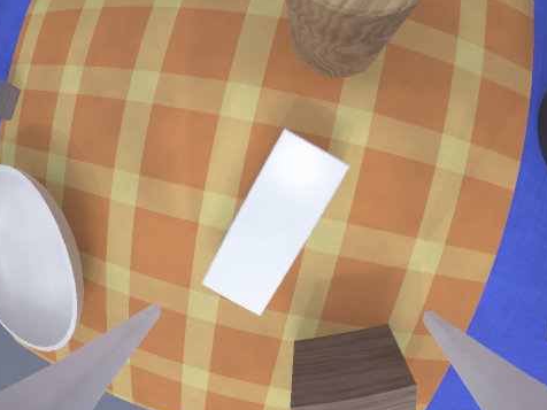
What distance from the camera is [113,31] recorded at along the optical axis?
14.1cm

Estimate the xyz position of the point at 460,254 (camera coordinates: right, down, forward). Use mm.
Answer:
(97, 26, 142)

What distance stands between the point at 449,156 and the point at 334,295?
0.296 ft

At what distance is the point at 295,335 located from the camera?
15.7 centimetres

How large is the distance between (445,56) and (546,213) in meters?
0.110

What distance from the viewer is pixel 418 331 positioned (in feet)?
0.493

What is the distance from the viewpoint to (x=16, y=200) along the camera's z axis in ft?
0.513

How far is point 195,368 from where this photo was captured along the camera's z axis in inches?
6.58

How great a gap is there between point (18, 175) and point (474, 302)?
0.257 metres

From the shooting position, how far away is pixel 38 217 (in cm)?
15.9

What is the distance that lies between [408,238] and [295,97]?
8.7cm

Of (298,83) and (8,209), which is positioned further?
(8,209)

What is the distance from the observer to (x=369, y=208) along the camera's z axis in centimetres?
14.3

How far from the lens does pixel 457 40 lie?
12.4cm

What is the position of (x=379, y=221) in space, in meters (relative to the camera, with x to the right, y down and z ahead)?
(0.051, 0.008, 0.143)

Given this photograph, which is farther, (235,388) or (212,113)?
(235,388)
